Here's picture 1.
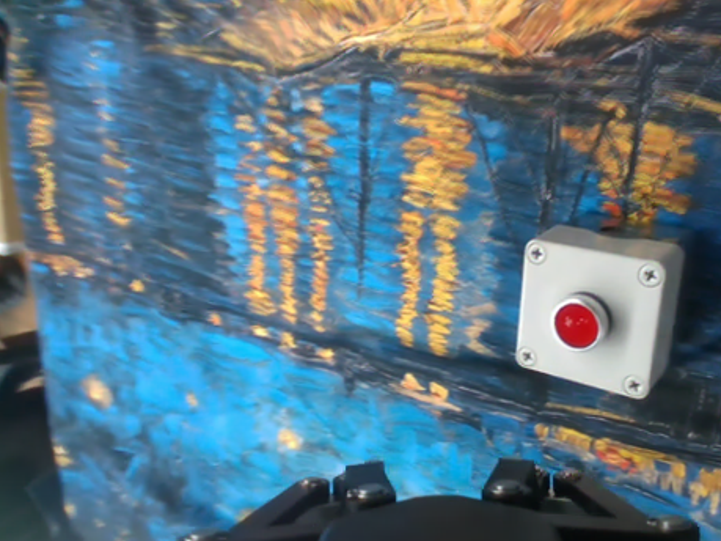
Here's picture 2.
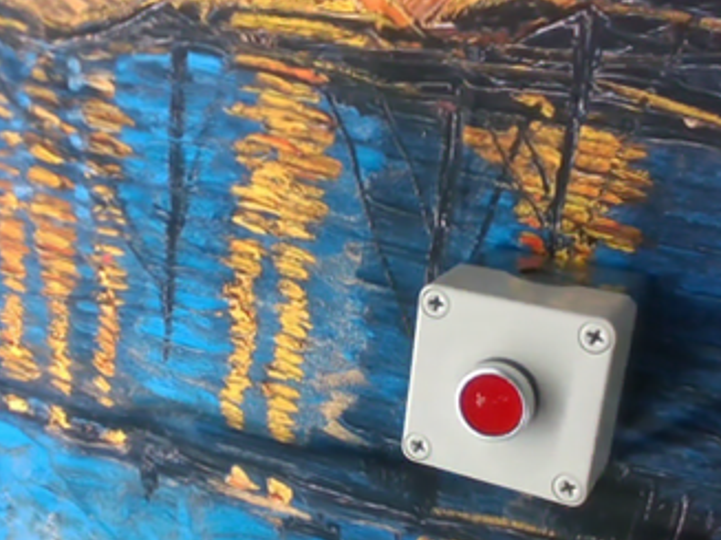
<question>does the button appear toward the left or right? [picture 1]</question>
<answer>right</answer>
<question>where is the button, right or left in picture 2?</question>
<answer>right</answer>
